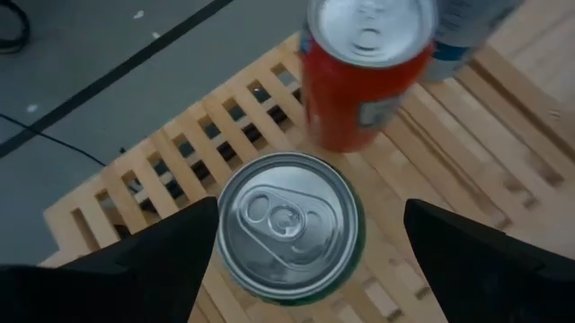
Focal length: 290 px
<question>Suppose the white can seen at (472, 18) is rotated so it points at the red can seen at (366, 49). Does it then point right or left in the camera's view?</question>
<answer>left</answer>
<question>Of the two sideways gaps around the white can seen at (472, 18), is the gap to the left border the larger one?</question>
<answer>yes</answer>
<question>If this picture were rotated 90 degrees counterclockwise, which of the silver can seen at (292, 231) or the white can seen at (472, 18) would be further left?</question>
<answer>the white can</answer>
